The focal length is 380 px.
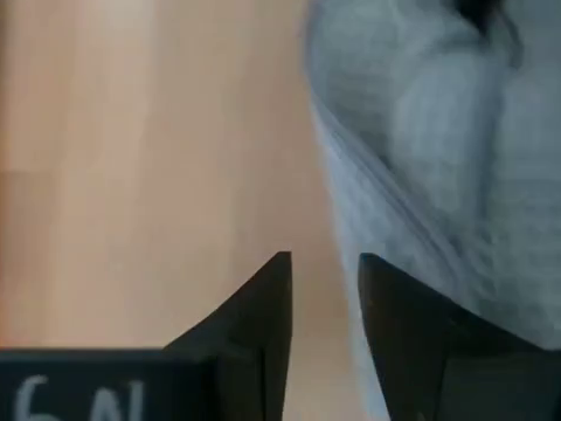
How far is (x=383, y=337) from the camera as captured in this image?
8.2cm

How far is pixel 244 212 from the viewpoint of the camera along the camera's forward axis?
0.16 meters

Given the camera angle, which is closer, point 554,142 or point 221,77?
point 554,142

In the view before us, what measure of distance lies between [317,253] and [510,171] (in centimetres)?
7.5

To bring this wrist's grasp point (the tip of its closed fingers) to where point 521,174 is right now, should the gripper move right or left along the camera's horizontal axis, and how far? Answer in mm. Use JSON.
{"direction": "right", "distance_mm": 52}

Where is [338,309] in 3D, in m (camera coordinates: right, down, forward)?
(0.023, 0.039, 0.148)

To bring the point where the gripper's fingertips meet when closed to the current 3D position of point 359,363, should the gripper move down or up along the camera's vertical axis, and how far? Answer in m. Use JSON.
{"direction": "down", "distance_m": 0.039}

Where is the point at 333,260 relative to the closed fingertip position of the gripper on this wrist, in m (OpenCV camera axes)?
(0.007, 0.001, 0.041)

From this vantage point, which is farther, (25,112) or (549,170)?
(25,112)

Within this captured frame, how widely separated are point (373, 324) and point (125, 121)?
15.1 cm

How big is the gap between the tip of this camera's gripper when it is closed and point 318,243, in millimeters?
44

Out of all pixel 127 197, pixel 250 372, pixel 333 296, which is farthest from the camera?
pixel 127 197

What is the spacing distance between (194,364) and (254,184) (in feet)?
0.42

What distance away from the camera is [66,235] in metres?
0.19

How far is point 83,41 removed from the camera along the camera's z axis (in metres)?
0.19

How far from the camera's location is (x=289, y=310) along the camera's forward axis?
90mm

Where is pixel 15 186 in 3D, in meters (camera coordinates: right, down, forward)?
(-0.137, -0.012, 0.199)

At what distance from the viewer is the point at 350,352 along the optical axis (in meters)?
0.14

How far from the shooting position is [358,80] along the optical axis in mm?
120

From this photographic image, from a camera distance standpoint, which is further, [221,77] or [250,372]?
[221,77]

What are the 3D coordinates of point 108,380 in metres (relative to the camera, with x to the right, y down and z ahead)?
(-0.016, 0.016, 0.036)

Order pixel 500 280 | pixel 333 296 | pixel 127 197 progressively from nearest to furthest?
pixel 500 280 < pixel 333 296 < pixel 127 197

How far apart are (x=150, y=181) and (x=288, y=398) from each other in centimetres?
11.1

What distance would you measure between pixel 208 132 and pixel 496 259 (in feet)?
0.41

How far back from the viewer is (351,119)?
0.387ft

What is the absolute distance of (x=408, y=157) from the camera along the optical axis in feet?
0.35

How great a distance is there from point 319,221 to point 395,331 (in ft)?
0.26
